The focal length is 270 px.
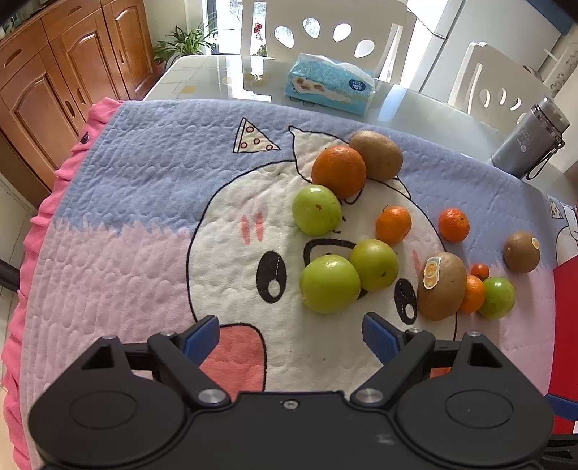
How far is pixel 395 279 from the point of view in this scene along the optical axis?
0.758 ft

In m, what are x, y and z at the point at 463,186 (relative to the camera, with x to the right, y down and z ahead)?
(0.250, -0.096, 0.320)

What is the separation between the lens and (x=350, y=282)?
0.213 metres

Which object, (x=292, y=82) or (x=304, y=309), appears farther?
(x=292, y=82)

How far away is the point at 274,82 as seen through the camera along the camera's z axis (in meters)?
0.399

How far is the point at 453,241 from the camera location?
273 millimetres

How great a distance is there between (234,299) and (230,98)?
324mm

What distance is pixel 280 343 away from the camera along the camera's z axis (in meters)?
0.221

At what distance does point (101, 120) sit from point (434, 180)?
1.552 ft

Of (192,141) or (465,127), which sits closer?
(192,141)

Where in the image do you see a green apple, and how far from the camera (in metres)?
[330, 283], 0.209 metres

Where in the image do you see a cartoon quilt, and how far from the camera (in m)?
(144, 231), 0.243 m

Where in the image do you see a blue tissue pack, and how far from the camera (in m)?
[328, 83], 0.343 m

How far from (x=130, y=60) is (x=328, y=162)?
159.7 cm

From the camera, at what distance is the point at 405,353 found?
0.259ft

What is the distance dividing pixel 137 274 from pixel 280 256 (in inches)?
5.45

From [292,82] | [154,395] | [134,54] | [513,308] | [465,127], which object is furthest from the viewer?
[134,54]

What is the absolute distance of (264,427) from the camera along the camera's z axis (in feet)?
0.164

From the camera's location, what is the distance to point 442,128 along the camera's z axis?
0.408 meters

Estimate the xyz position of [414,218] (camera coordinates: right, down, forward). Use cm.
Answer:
(14.4, -3.9, 28.7)
